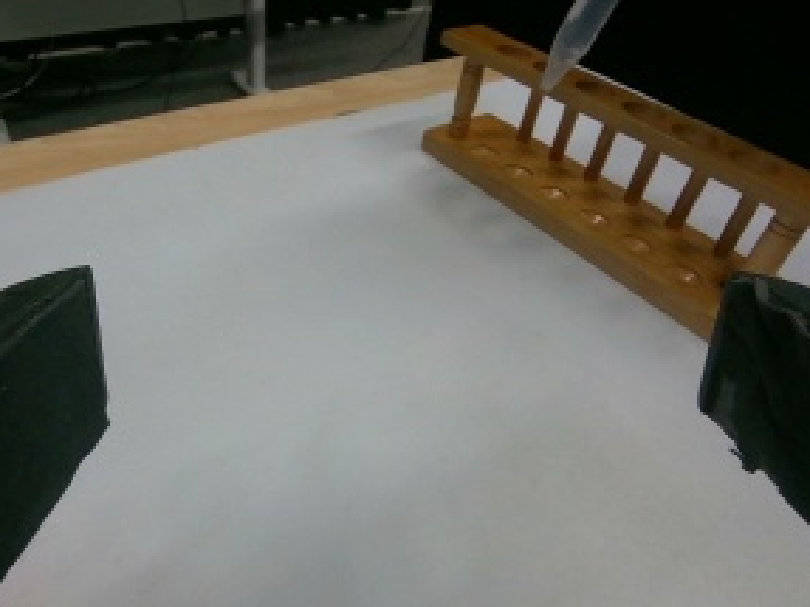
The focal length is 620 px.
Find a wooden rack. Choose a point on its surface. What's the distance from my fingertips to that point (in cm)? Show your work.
Where the fingertips would meet: pixel (396, 310), depth ≈ 11.4 cm
Wooden rack: pixel (633, 238), depth ≈ 35.5 cm
Ahead = object depth − fingertip depth = 35.5 − 11.4 = 24.1 cm
Right of the fingertips ≈ 15.8 cm
Down from the fingertips ≈ -2.6 cm
Total distance = √(ahead² + right² + down²) = √(24.1² + 15.8² + (-2.6)²) = 28.9 cm
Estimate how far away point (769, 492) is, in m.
0.246
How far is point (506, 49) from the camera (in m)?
0.379
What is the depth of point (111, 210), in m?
0.355
